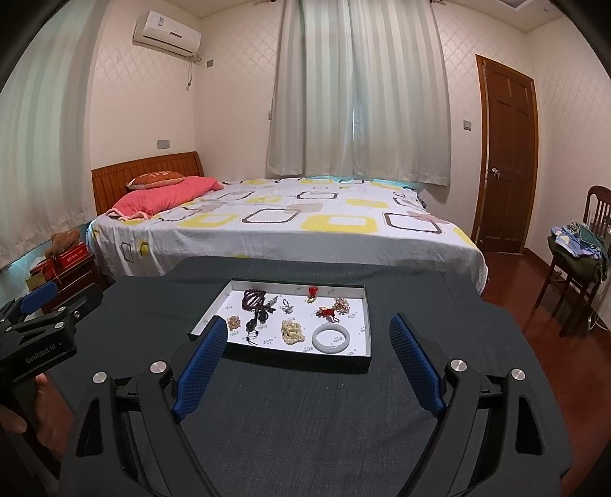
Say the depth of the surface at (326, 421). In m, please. 0.26
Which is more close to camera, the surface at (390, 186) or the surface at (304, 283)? surface at (304, 283)
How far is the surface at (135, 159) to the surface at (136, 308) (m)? 1.58
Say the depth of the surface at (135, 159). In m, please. 1.38
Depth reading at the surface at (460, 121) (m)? 1.50
